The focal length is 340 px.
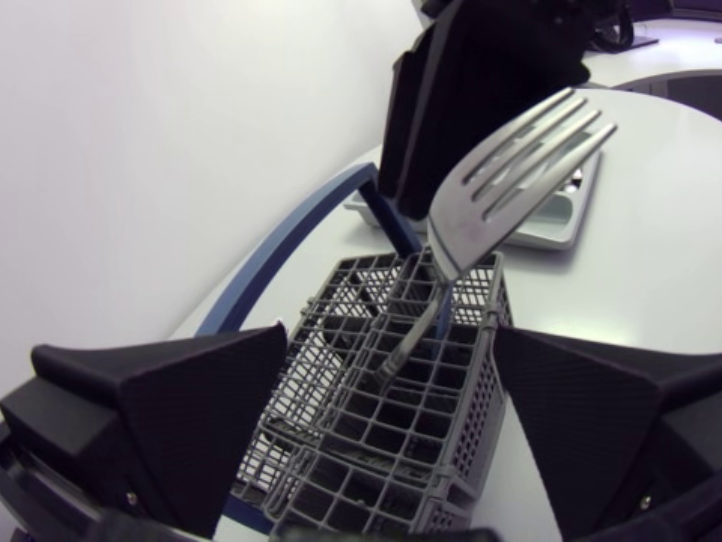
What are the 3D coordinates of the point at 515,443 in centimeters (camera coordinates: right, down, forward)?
(12.0, 14.1, 22.9)

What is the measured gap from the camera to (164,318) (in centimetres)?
62.1

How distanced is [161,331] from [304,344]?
1.738ft

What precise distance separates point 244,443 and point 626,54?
137.4 centimetres

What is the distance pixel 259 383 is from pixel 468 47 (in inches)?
4.74

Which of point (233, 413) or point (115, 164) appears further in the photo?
point (115, 164)

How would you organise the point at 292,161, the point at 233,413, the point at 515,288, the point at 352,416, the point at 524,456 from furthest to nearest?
the point at 292,161 > the point at 515,288 > the point at 524,456 > the point at 352,416 > the point at 233,413

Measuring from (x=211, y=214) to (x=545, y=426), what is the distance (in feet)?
2.35

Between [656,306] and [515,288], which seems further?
[515,288]

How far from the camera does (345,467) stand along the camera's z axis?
16.3cm

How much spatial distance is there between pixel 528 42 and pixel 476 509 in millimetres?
286

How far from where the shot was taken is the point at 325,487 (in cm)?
15.8

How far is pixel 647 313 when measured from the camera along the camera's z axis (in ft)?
0.77

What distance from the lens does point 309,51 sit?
0.74 m

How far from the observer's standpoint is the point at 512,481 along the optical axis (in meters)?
0.21

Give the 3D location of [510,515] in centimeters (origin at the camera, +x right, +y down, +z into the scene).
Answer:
(10.4, 18.5, 18.7)

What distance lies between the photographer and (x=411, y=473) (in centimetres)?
14.9

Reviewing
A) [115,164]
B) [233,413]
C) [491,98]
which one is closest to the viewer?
[233,413]

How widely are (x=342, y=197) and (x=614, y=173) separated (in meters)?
0.44

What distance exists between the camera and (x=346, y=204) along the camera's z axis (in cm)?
53.8

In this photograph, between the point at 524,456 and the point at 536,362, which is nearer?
the point at 536,362

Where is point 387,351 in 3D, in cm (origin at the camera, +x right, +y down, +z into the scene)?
(1.6, 5.1, 21.0)

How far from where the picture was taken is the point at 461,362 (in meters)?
0.19
